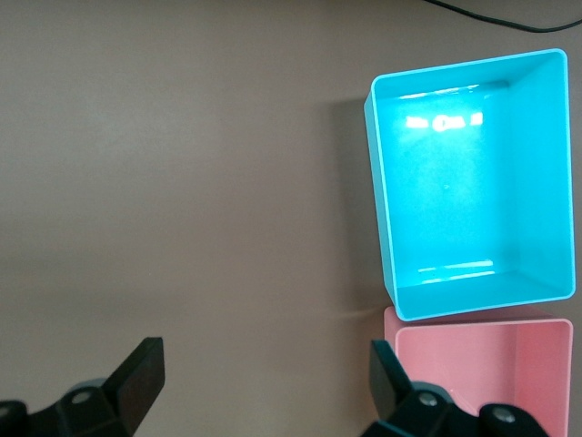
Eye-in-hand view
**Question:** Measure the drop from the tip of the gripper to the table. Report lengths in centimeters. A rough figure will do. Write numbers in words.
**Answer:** Thirty-nine centimetres

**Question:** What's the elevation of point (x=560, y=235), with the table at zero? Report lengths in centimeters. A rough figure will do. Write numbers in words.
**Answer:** Nine centimetres

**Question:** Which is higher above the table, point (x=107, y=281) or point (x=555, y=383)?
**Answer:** Point (x=555, y=383)

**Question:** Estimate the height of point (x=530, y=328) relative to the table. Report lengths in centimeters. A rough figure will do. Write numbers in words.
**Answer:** Three centimetres

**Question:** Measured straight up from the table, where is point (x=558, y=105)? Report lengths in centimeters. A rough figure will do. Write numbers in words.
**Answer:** Nine centimetres

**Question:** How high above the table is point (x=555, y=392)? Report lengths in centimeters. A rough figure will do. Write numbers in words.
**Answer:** Seven centimetres

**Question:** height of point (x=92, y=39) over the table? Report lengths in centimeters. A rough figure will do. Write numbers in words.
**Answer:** Zero centimetres

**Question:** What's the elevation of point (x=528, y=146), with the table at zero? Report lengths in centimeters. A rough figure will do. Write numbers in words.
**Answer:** Three centimetres

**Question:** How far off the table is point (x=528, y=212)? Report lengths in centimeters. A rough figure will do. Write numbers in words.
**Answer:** Three centimetres

